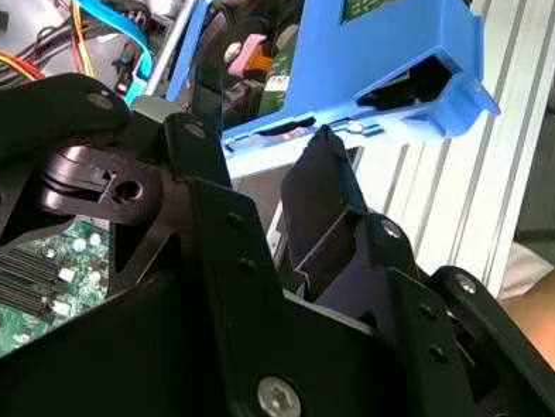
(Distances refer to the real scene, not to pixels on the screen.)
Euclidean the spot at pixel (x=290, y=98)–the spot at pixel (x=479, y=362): 4.3 in
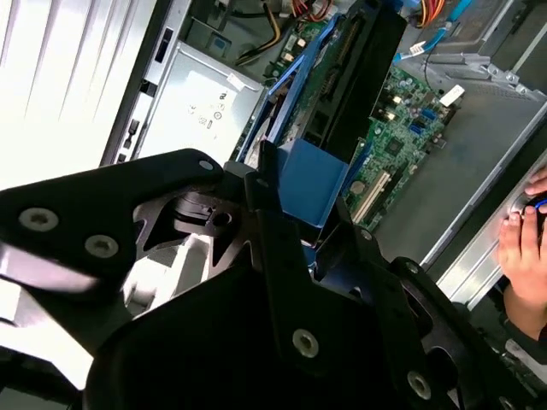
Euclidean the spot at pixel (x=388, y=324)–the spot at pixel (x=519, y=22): 13.2 in
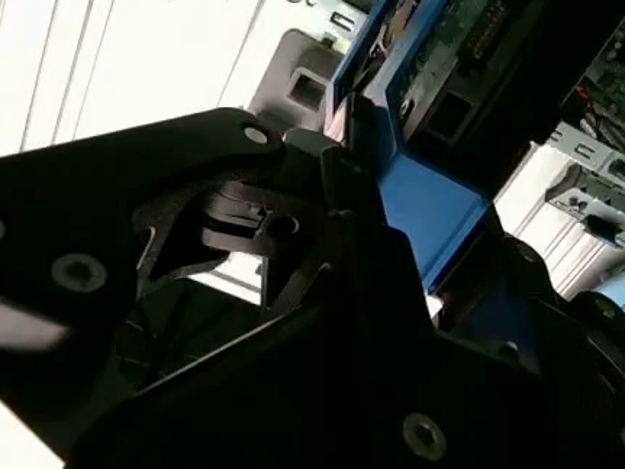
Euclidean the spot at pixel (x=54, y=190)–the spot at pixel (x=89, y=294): 0.7 in
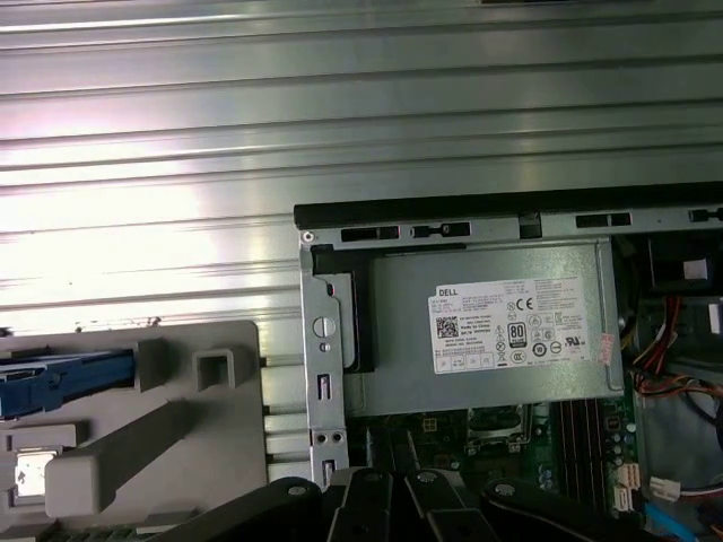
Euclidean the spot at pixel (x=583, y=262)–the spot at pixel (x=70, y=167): 15.7 in
